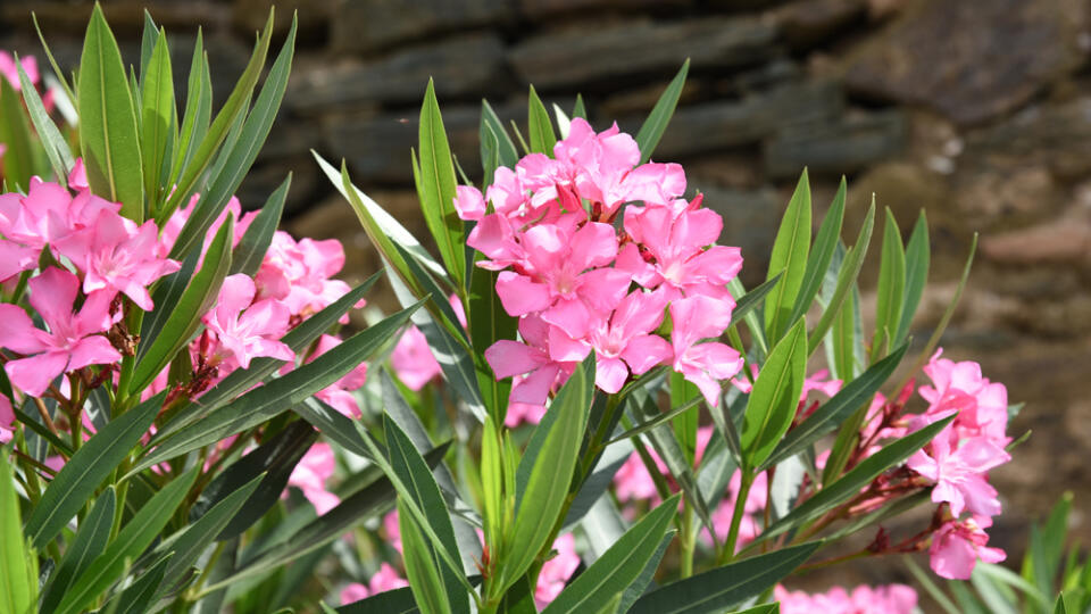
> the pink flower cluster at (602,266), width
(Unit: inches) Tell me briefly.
Maybe 5.4 inches.
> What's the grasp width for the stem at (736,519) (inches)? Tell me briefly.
About 0.2 inches.
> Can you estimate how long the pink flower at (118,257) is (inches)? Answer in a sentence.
I make the pink flower at (118,257) about 1.9 inches.
